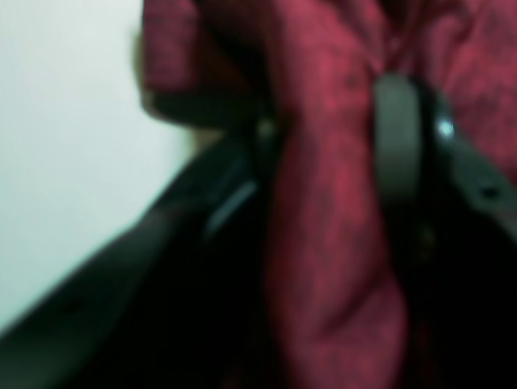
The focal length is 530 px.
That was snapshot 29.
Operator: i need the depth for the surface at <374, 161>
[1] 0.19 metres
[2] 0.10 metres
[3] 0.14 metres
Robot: 2
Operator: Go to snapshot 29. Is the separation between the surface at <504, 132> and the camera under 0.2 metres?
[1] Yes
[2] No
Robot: 1
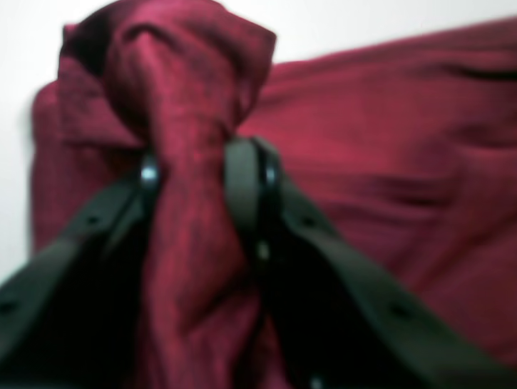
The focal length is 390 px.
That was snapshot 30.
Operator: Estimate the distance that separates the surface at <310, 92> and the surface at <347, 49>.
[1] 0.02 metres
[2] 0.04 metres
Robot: 2
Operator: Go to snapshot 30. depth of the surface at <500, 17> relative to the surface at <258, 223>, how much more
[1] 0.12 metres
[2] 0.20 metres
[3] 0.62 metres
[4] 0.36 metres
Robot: 1
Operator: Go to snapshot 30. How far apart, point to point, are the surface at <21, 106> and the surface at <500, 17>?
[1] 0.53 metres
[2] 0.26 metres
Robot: 2
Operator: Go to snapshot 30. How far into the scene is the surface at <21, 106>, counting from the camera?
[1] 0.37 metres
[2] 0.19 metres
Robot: 2
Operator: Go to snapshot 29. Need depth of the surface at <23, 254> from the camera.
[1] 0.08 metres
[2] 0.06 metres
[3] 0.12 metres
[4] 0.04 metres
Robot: 3
